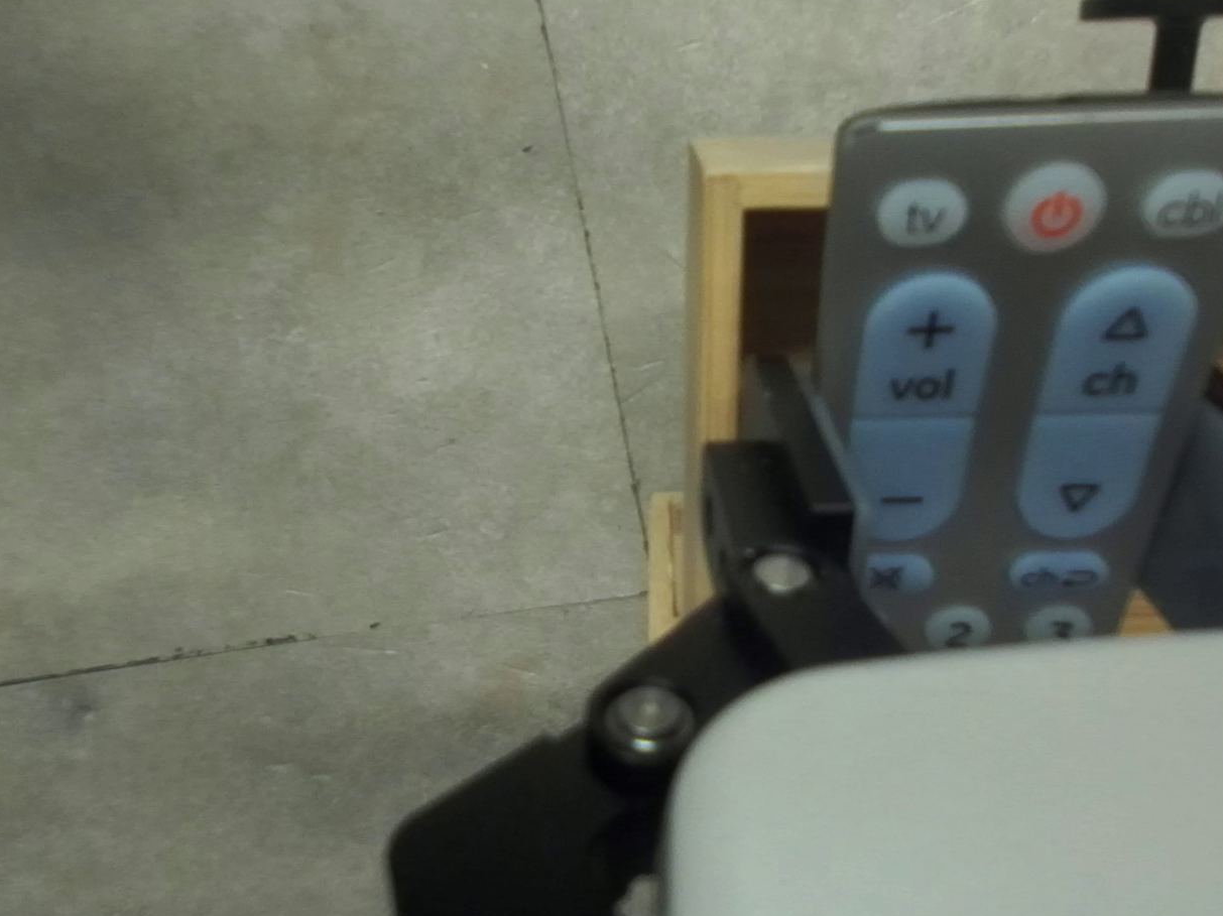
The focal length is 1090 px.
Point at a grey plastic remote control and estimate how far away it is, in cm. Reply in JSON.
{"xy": [1047, 224], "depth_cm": 12.1}
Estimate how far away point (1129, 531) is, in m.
0.15
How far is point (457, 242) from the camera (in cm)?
31.8
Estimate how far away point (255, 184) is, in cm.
31.7
